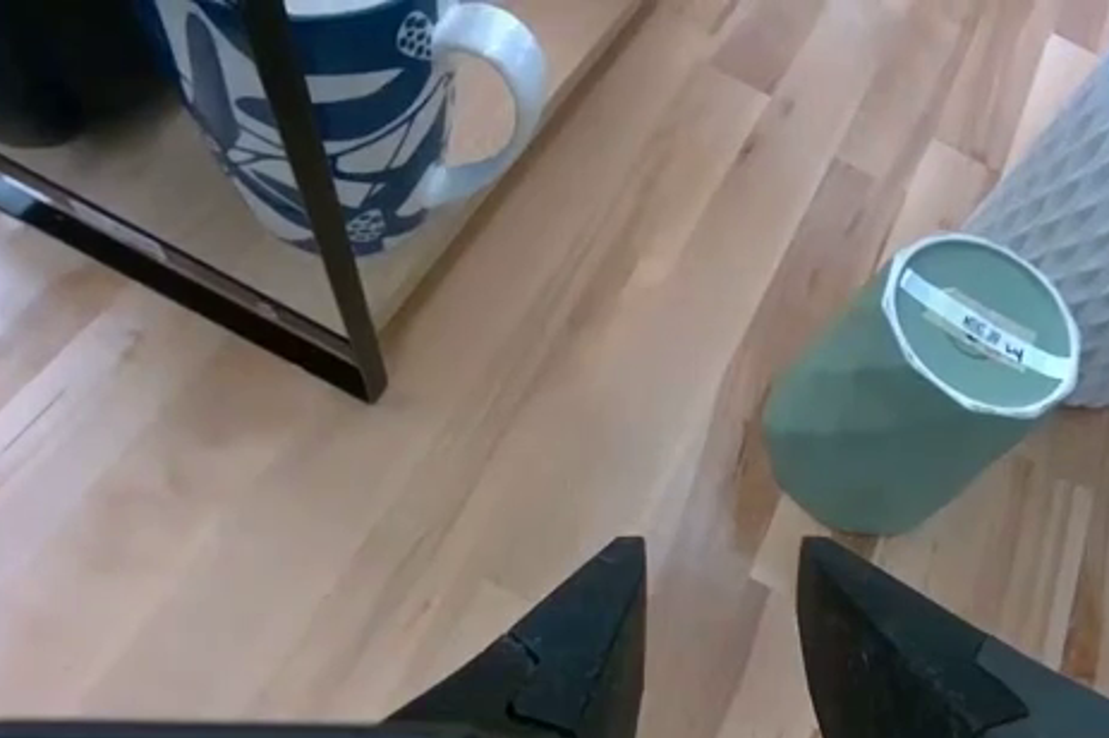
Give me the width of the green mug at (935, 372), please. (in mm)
69 mm.
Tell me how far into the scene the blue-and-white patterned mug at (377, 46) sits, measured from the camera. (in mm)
190 mm.
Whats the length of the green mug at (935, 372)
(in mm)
121 mm.
